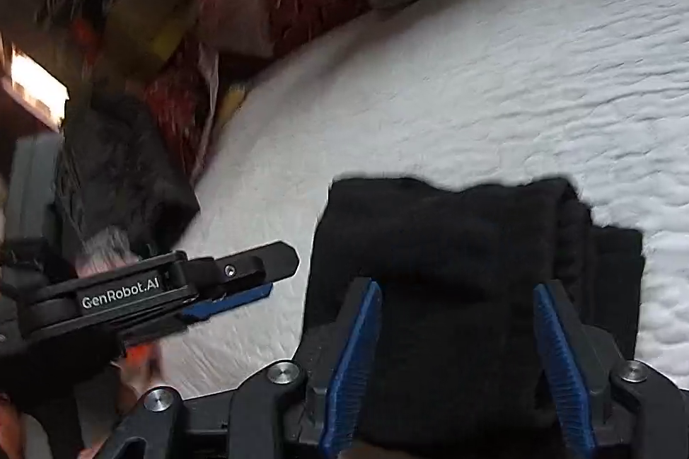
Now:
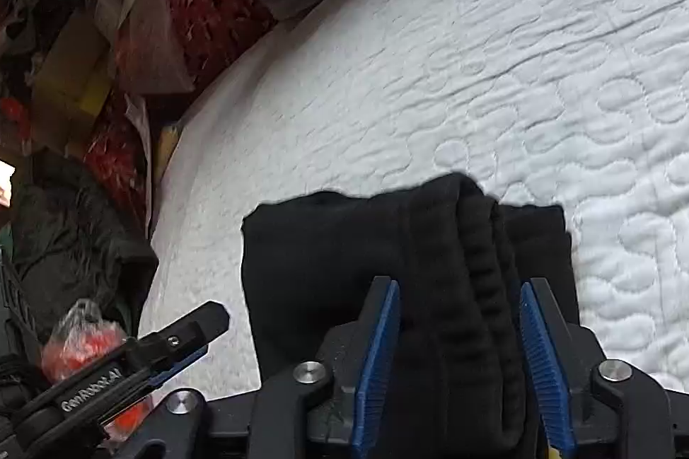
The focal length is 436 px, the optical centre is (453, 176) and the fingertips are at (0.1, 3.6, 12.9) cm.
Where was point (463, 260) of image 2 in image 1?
[553, 250]
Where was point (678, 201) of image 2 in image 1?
out of view
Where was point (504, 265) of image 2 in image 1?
[585, 266]
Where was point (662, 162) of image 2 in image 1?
out of view
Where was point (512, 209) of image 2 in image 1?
[595, 227]
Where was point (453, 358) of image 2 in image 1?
[514, 330]
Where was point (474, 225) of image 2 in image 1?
[570, 222]
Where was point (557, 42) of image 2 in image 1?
[656, 85]
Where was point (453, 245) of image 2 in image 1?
[548, 236]
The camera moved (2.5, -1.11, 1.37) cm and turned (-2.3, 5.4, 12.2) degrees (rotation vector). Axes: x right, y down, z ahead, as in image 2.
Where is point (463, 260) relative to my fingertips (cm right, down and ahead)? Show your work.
Same point in image 1: (553, 250)
Lens distortion: too large to triangulate
Depth by eye ≈ 15.1 cm
Right of the camera = (x − centre x) × depth ÷ focal length = (463 − 453) × 15.1 ÷ 436 = 0.3 cm
Down from the camera = (y − centre y) × depth ÷ focal length = (260 − 176) × 15.1 ÷ 436 = 2.9 cm
From the fingertips = (right, down, depth) − fingertips = (0.3, 2.9, 15.1) − (0.1, 3.6, 12.9) = (0.2, -0.7, 2.2) cm
Between the fingers? no
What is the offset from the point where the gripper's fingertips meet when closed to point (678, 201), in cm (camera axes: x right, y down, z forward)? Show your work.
Same point in image 1: out of view, so can't triangulate
Depth by eye ≈ 15.5 cm
Right of the camera ≈ 8.8 cm
Down from the camera ≈ 1.0 cm
From the fingertips = (right, down, depth) − fingertips = (8.8, 1.0, 15.5) − (0.1, 3.6, 12.9) = (8.7, -2.6, 2.6) cm
Between the fingers? no
